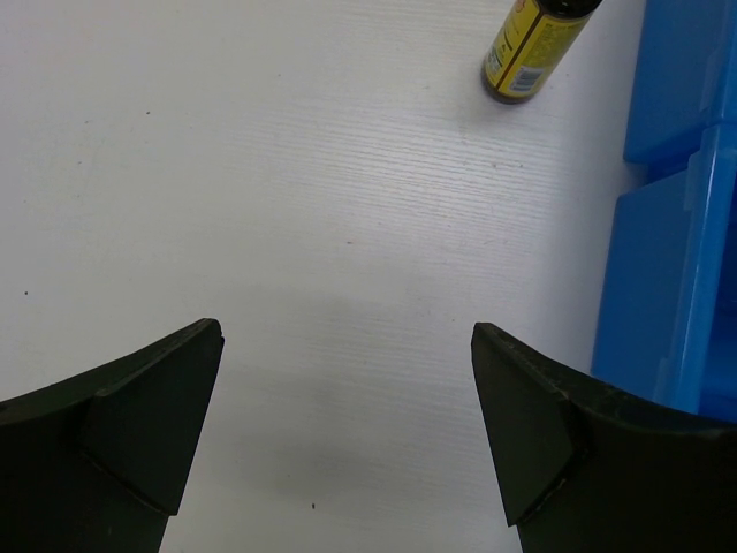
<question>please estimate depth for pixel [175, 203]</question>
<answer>0.335 m</answer>
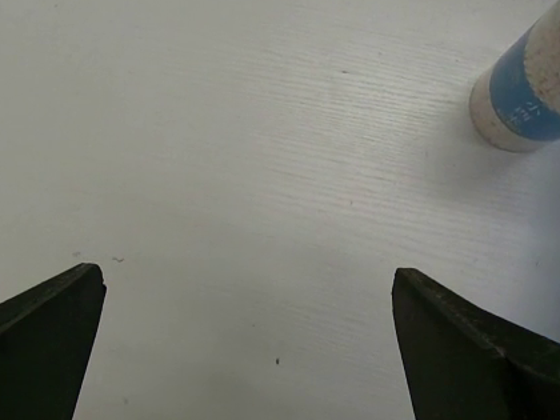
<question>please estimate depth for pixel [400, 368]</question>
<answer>0.334 m</answer>
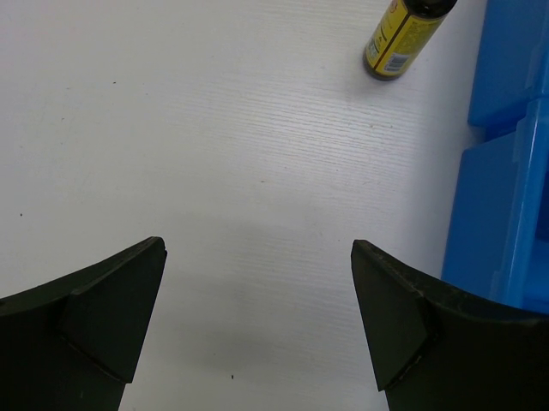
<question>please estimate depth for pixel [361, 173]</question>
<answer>0.321 m</answer>
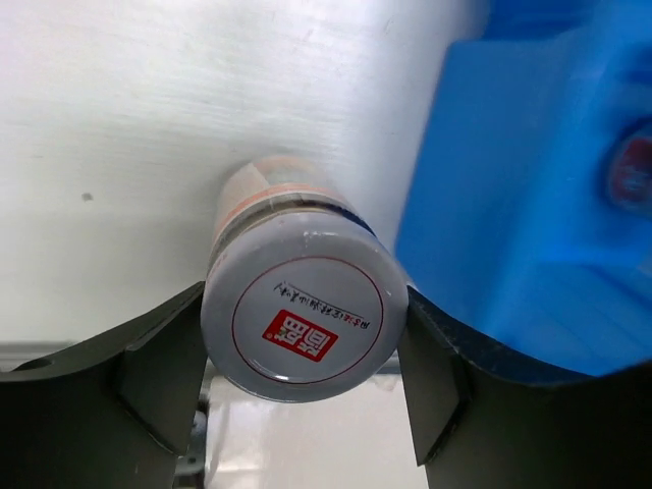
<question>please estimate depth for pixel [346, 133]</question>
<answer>0.221 m</answer>
